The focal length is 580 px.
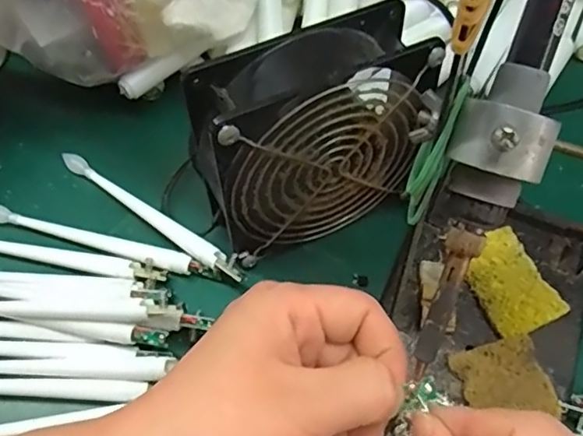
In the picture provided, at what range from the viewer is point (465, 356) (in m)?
0.28

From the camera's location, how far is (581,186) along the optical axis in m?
0.36

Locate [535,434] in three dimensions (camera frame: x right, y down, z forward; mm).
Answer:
(74, 65, 174)

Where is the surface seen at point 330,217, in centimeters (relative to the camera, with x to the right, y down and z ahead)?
(2.3, 0.0, 32.9)

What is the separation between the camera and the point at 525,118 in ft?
0.56

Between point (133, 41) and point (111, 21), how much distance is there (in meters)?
0.02

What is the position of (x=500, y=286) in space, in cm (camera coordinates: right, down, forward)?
(11.0, 3.6, 30.2)

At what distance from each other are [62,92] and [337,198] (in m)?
0.21

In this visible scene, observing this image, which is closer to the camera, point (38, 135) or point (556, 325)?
point (556, 325)

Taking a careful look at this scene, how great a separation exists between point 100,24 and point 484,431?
0.29m

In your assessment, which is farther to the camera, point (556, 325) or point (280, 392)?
point (556, 325)

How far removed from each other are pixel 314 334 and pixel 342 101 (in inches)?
4.06

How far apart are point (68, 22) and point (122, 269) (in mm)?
149

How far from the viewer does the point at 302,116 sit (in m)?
0.25

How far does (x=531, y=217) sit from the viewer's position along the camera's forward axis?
333mm

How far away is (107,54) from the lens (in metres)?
0.35

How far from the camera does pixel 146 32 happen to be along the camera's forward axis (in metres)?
0.34

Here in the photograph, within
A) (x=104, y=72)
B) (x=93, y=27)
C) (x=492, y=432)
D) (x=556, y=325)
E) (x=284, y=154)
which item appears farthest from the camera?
(x=104, y=72)

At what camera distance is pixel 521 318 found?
0.961 feet

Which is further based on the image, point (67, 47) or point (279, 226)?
point (67, 47)

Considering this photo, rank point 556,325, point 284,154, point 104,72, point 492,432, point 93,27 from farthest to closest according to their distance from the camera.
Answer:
point 104,72, point 93,27, point 556,325, point 284,154, point 492,432

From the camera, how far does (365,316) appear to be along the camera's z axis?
0.735 feet

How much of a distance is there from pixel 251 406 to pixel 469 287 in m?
0.16
